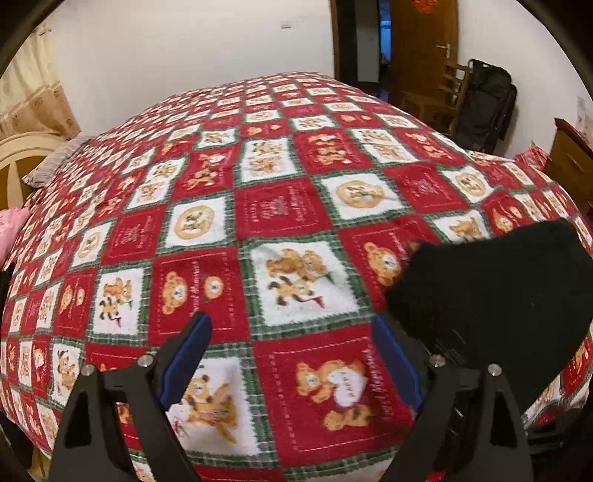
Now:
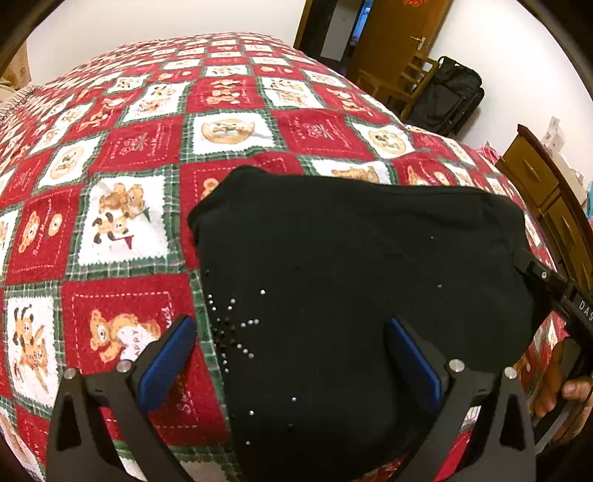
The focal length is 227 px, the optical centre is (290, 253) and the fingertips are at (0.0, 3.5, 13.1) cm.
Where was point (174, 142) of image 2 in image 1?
[318, 207]
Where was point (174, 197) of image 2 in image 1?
[348, 262]
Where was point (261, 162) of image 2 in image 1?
[400, 225]
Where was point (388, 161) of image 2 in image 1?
[479, 207]
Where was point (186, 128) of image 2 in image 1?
[321, 193]
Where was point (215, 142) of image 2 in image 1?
[356, 207]
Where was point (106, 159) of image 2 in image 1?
[249, 222]
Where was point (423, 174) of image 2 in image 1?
[503, 212]
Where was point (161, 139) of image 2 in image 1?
[303, 203]
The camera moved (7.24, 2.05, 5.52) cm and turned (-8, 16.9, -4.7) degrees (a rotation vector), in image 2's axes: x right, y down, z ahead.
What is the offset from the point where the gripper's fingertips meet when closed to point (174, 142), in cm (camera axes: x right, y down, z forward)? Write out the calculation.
In image 1: (318, 207)
Lens distortion: too large to triangulate
Depth ≈ 17.2 cm
Right of the camera ≈ -10.7 cm
Down from the camera ≈ -10.2 cm
Offset = (right, down, depth) - fingertips = (-10.7, -10.2, 17.2) - (0.0, 3.5, 13.1) = (-10.7, -13.7, 4.1) cm
If I closed now, would that point be between the fingertips? no
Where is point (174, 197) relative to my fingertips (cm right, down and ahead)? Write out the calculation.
In image 1: (348, 262)
Lens distortion: too large to triangulate
Depth ≈ 14.2 cm
Right of the camera ≈ -8.2 cm
Down from the camera ≈ -3.9 cm
Offset = (right, down, depth) - fingertips = (-8.2, -3.9, 14.2) - (0.0, 3.5, 13.1) = (-8.2, -7.4, 1.1) cm
If I closed now, would that point be between the fingertips? no
